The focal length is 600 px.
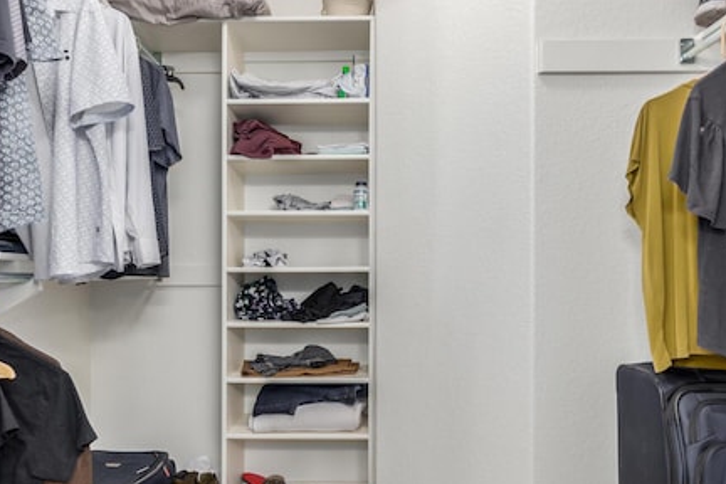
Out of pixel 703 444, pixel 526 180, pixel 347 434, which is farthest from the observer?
pixel 347 434

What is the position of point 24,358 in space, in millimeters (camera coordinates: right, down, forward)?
(-715, 247, 1242)

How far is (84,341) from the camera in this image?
2.55m

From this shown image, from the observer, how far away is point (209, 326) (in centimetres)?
261

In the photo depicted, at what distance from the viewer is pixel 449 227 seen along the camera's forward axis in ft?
6.19

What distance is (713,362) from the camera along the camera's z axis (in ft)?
4.67

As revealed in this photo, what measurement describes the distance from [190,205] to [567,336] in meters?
1.71

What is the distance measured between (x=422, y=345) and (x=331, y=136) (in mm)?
1070

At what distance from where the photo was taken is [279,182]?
8.52 ft

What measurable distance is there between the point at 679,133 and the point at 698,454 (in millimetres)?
704

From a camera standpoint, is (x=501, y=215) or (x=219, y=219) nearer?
(x=501, y=215)

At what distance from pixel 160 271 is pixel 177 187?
0.50 m

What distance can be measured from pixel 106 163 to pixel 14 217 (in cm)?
37

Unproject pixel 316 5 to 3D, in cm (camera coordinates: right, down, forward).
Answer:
(-20, -103, 266)

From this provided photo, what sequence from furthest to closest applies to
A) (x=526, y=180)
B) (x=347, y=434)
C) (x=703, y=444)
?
(x=347, y=434), (x=526, y=180), (x=703, y=444)

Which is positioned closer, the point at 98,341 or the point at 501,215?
the point at 501,215

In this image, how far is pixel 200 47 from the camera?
2.60m

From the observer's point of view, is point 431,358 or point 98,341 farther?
point 98,341

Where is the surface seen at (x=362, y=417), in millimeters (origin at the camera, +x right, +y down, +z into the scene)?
(-4, 713, 2382)

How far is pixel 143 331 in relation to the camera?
2614 millimetres

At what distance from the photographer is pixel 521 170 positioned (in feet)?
5.57

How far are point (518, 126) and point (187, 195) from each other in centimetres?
154

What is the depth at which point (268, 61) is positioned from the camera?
2612 mm
